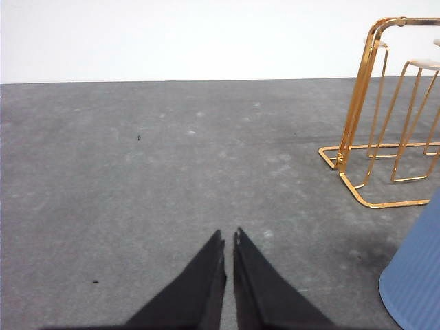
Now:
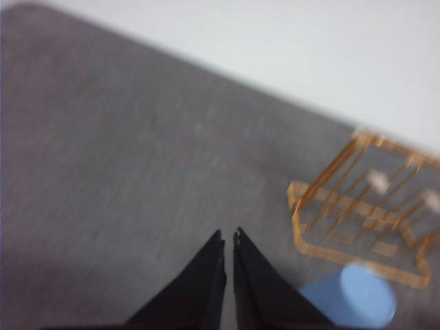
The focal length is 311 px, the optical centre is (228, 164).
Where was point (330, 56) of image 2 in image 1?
[300, 15]
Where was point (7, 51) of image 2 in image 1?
out of view
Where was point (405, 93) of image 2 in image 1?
hidden
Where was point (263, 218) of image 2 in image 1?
[306, 188]
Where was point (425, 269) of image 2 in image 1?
out of view
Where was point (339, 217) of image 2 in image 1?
[395, 158]
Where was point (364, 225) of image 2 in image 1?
[430, 154]
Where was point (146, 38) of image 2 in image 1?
[109, 77]
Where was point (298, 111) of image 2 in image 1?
[293, 85]
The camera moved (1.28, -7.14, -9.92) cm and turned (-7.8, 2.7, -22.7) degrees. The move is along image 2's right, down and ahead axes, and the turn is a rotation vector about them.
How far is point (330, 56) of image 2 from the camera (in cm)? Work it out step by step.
Same point in image 1: (300, 15)
Lens distortion: small
Corrected for the turn = (300, 15) rotated by (7.8, -2.7, 22.7) degrees = (353, 3)
Shift in y = 3 - 56 = -53 px
Pixels from centre = 3 - 164 = -161 px
Depth = (focal length × move down - pixels from centre × move ahead) / shift = (311 × (-7.14) - (-161) × (-9.92)) / (-53) = (-2220.54 - 1597.12) / (-53) = -3817.66 / (-53) = 72.0 cm
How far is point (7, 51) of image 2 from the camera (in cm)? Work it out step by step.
Same point in image 1: out of view, so can't triangulate
Depth ≈ 51.6 cm
